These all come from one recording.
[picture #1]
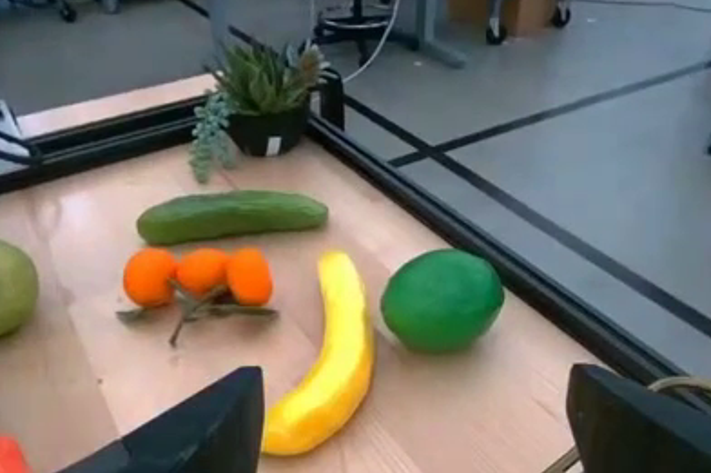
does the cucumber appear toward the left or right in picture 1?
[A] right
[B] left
[B] left
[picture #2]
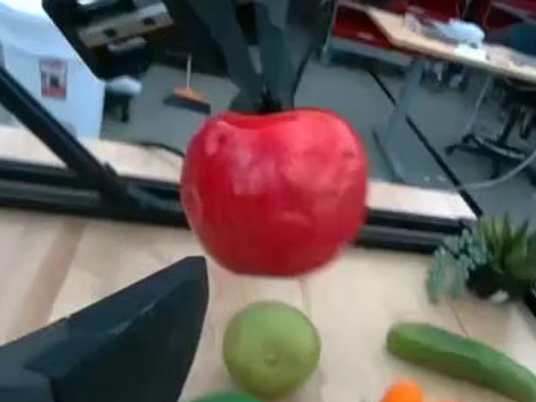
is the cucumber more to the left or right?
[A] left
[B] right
[B] right
